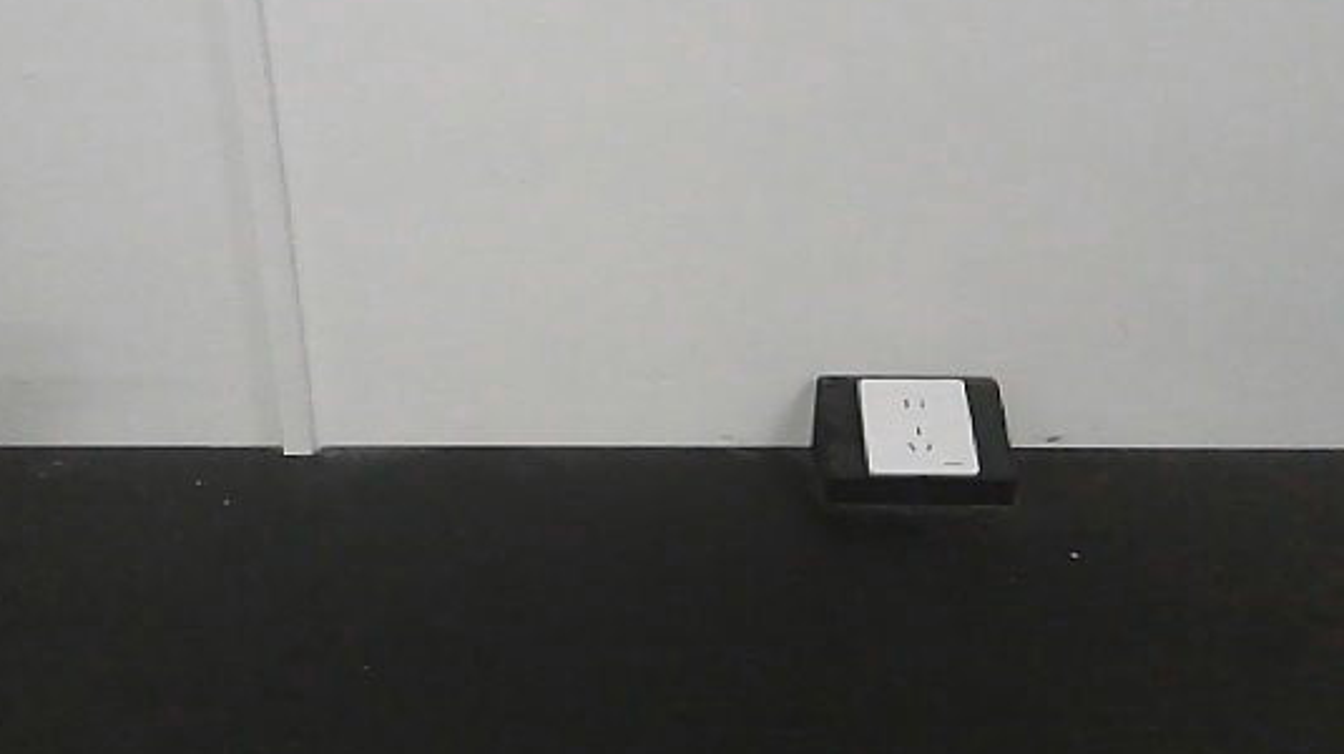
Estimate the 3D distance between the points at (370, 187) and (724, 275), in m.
0.286
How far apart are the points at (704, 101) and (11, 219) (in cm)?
55.7
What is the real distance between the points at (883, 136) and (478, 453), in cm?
42.0
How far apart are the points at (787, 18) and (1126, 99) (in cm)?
26.8
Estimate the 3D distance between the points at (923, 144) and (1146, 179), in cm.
18.2
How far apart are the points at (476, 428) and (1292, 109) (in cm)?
68.4
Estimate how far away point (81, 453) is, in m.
1.059
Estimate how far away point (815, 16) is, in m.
0.902
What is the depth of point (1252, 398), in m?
1.036
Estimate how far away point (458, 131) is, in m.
0.939
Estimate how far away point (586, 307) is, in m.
1.002
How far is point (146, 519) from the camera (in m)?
0.959
